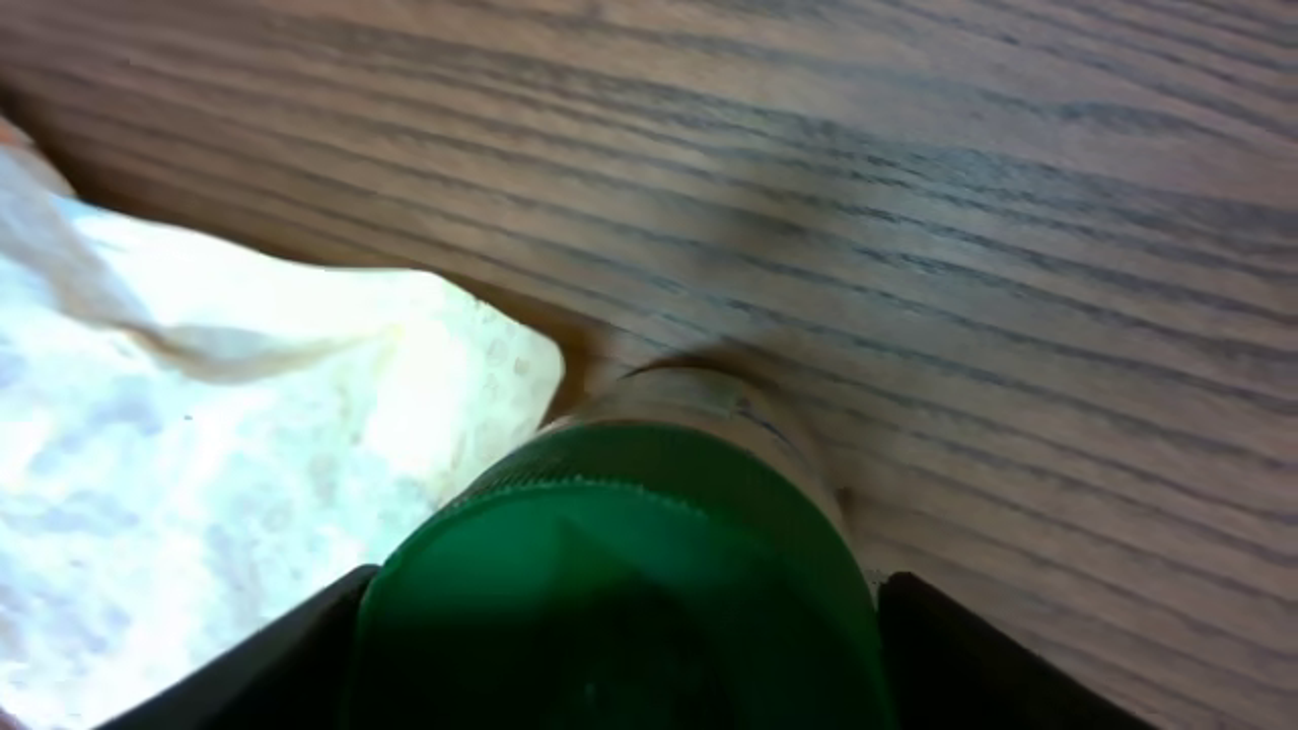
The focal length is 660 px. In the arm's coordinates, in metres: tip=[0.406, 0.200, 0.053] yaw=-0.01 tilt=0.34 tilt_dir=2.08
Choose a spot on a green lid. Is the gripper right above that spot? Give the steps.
Green lid: at (631, 597)
Spot straight below the gripper: (641, 603)
Gap right in the image ≈ 0.004 m
Gap up in the image ≈ 0.013 m
Image right, in the arm's axes = (cos(yaw), sin(yaw)) = (cos(-0.01), sin(-0.01)) = (1.000, -0.010)
Image up, in the arm's axes = (-sin(yaw), cos(yaw)) = (0.010, 1.000)
Move = gap right × image right + gap up × image up = 0.004 × (1.000, -0.010) + 0.013 × (0.010, 1.000) = (0.004, 0.013) m
Target = tip + move = (0.406, 0.200) + (0.004, 0.013) = (0.410, 0.213) m
Distance to move = √(0.004² + 0.013²) = 0.014 m
Lined up (within 0.02 m)? 0.014 < 0.02, so yes
